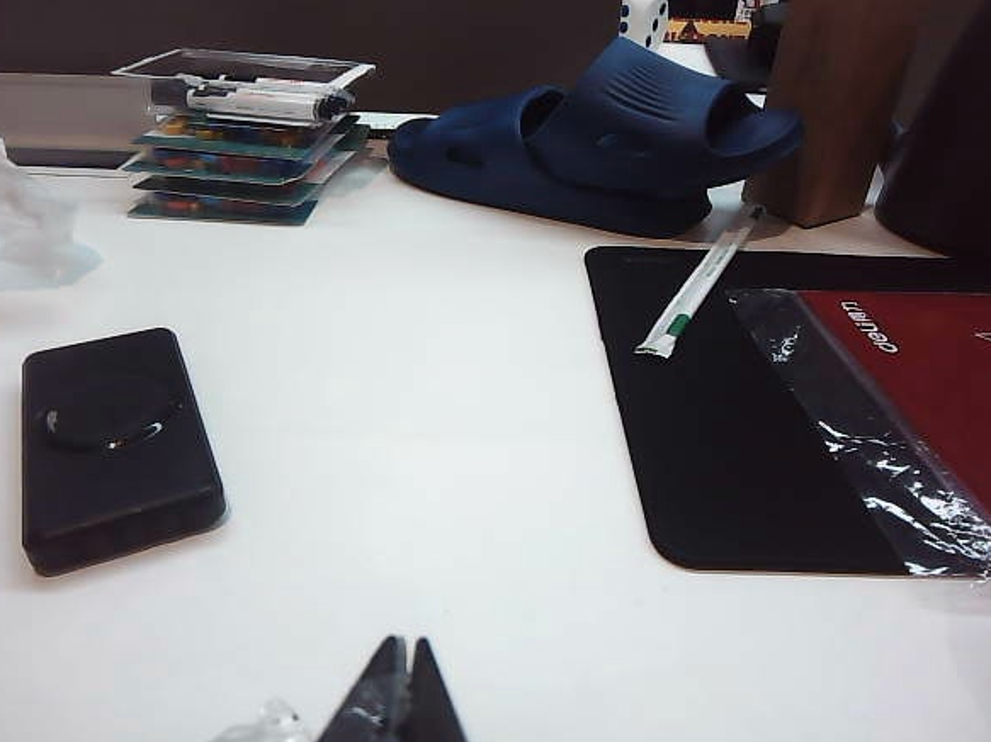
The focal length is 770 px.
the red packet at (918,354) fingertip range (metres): 0.407
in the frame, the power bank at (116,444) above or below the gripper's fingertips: above
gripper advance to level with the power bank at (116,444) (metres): 0.184
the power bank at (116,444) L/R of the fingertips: left
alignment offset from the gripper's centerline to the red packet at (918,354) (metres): right by 0.240, down by 0.139
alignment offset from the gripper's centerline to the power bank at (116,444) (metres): left by 0.141, down by 0.116
